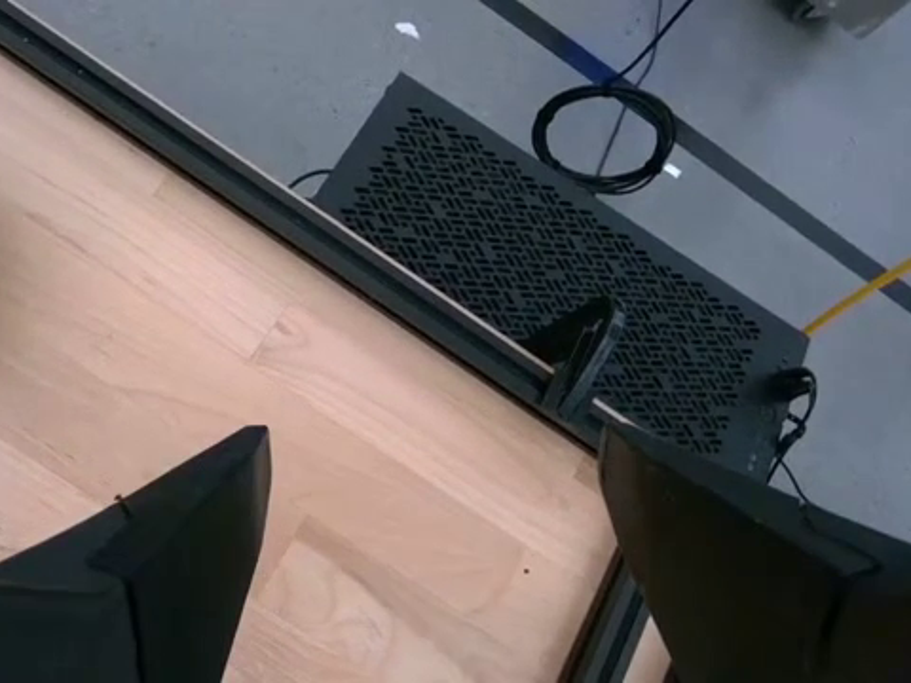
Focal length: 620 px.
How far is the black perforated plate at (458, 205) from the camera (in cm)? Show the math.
Real size ≈ 58.6 cm
Opposite edges: (355, 140), (779, 417)
Size in the image = sqrt((779 - 355)^2 + (417 - 140)^2) = 506 px
Distance = focal length * real size / size in the image = 620 * 58.6 / 506 = 71.8 cm
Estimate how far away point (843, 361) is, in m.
1.430
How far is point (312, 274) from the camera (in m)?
0.349
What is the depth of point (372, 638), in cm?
31.2
